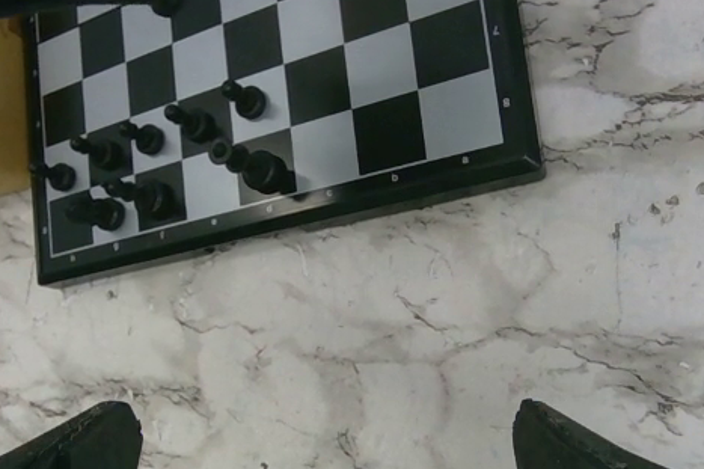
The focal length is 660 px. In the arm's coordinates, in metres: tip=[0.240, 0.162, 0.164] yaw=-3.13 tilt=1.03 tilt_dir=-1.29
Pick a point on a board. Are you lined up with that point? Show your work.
Board: pixel (389, 131)
Spot straight below the gripper: (475, 405)
Error right in the picture ≈ -0.030 m
Error up in the picture ≈ 0.120 m
Picture right, in the arm's axes = (cos(yaw), sin(yaw)) = (cos(-3.13), sin(-3.13)) = (-1.000, -0.012)
Picture up, in the arm's axes = (-sin(yaw), cos(yaw)) = (0.012, -1.000)
Move = error right × picture right + error up × picture up = -0.030 × (-1.000, -0.012) + 0.120 × (0.012, -1.000) = (0.031, -0.120) m
New position = tip + move = (0.240, 0.162) + (0.031, -0.120) = (0.271, 0.042) m
Length of the move = √(0.031² + (-0.120)²) = 0.124 m
Lined up (within 0.02 m)? 0.124 ≥ 0.02, so no
